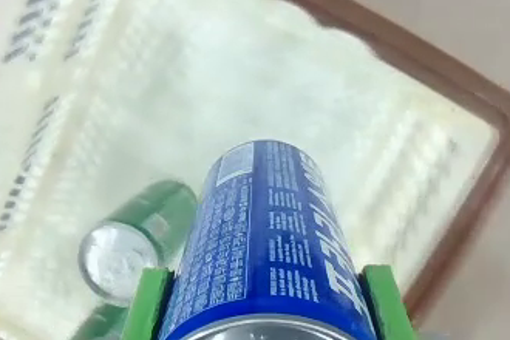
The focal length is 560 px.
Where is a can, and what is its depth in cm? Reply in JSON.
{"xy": [142, 234], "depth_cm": 31.8}
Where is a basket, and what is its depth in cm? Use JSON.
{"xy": [125, 44], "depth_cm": 43.3}
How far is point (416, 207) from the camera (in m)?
0.285
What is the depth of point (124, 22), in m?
0.430
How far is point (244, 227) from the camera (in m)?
0.138
